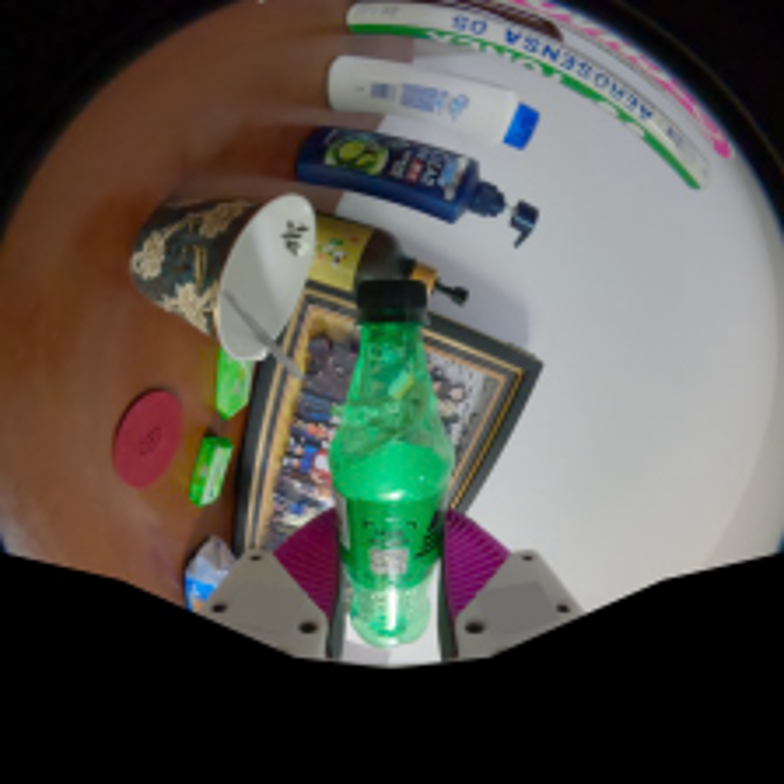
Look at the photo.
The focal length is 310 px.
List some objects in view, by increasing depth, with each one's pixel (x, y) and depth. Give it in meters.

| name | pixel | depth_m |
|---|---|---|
| floral paper cup | [187, 257] | 0.109 |
| red round coaster | [145, 446] | 0.187 |
| dark blue pump bottle | [428, 180] | 0.224 |
| yellow label pump bottle | [348, 253] | 0.254 |
| green small packet | [232, 376] | 0.283 |
| green small packet | [215, 453] | 0.287 |
| blue white packet | [211, 561] | 0.314 |
| framed picture | [484, 383] | 0.408 |

